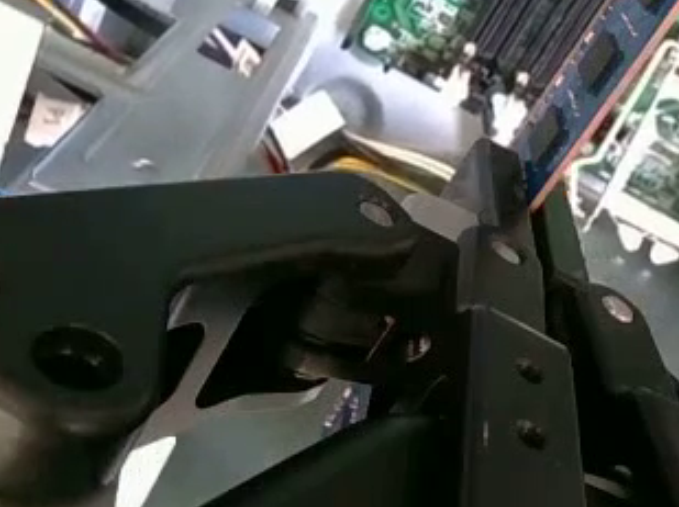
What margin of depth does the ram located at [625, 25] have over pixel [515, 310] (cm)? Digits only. 2.3
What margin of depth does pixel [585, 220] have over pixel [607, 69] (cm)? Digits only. 15.9
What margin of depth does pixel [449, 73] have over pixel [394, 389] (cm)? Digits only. 18.4
